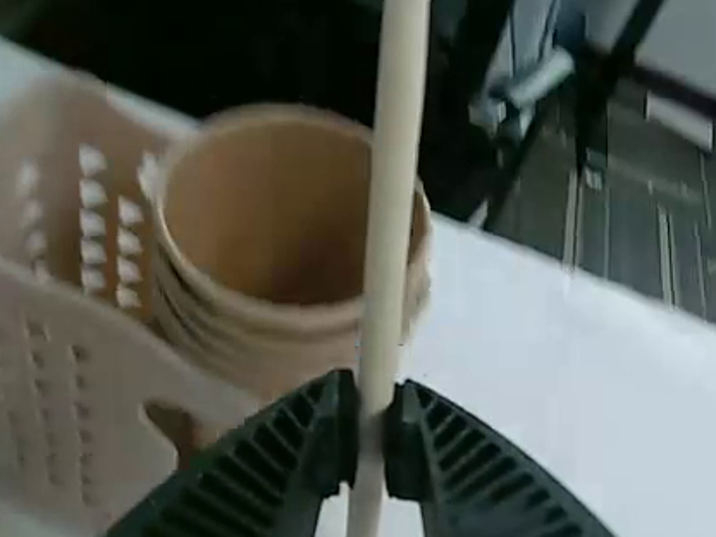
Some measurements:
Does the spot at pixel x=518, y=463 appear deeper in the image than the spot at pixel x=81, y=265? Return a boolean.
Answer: False
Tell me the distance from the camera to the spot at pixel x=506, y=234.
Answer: 144.4 cm
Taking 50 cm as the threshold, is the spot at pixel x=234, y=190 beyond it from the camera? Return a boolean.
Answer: False
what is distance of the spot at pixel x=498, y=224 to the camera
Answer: 146.4 cm
